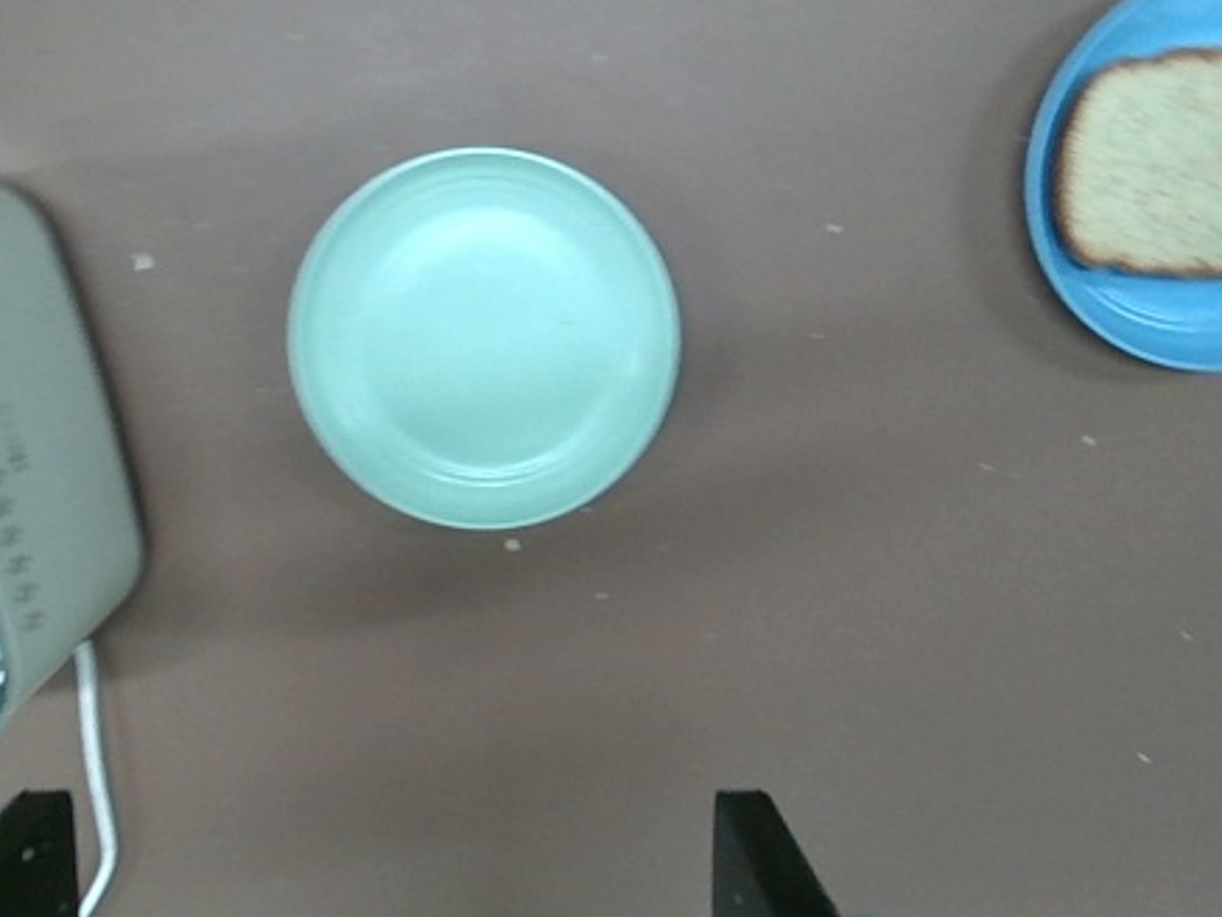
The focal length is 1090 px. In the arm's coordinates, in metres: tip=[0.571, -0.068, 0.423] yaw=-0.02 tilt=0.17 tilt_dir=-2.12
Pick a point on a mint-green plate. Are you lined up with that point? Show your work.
Mint-green plate: at (487, 328)
Going straight down, the gripper lands at: (516, 334)
Error right in the picture ≈ -0.015 m
Error up in the picture ≈ 0.003 m
Picture right, in the arm's axes = (cos(yaw), sin(yaw)) = (cos(-0.02), sin(-0.02)) = (1.000, -0.020)
Picture up, in the arm's axes = (-sin(yaw), cos(yaw)) = (0.020, 1.000)
Move = error right × picture right + error up × picture up = -0.015 × (1.000, -0.020) + 0.003 × (0.020, 1.000) = (-0.015, 0.003) m
Goal = tip + move = (0.571, -0.068) + (-0.015, 0.003) = (0.556, -0.065) m
Distance to move = √((-0.015)² + 0.003²) = 0.015 m
Lined up (within 0.02 m)? 0.015 < 0.02, so yes
